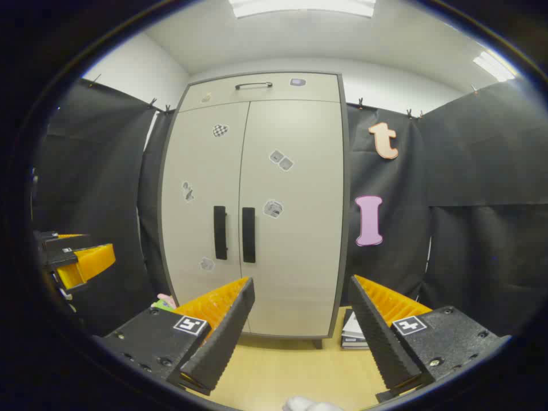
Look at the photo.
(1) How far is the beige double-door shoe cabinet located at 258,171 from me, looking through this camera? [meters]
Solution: 0.441 m
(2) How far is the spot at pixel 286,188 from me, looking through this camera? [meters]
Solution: 0.431 m
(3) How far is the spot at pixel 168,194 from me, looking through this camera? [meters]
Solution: 0.473 m
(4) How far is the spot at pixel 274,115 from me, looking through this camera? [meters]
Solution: 0.440 m
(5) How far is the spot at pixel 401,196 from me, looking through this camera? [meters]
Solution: 0.901 m
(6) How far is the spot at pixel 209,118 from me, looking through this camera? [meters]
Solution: 0.463 m
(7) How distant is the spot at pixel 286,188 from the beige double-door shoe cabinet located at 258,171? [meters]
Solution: 0.083 m
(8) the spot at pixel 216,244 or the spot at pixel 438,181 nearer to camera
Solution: the spot at pixel 216,244
